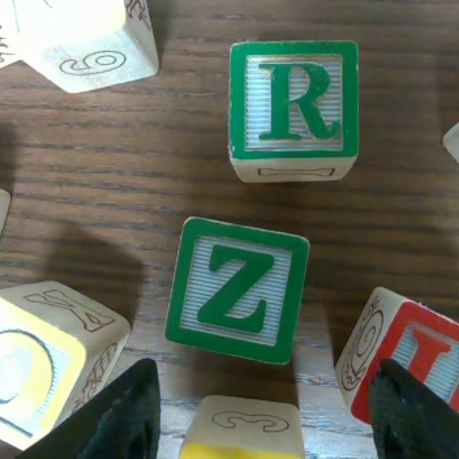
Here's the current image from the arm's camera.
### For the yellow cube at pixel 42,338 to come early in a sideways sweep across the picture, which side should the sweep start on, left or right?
Left.

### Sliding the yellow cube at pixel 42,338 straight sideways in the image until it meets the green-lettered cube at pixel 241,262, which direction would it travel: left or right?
Right.

